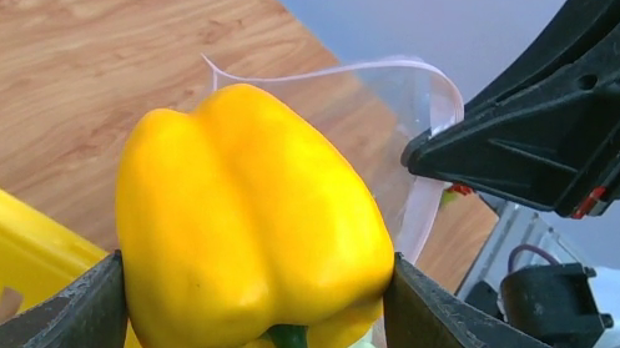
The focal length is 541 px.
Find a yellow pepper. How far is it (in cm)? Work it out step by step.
Pixel: (250, 215)
Opposite edges: (133, 327), (340, 154)
Span in pixels = sqrt((340 - 133)^2 + (327 - 154)^2) = 270 px
Real span: about 6.8 cm
Depth = focal length * real span / span in pixels = 541 * 6.8 / 270 = 13.6 cm
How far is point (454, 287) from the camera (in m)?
0.625
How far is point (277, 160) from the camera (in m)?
0.133
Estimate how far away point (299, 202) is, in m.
0.127
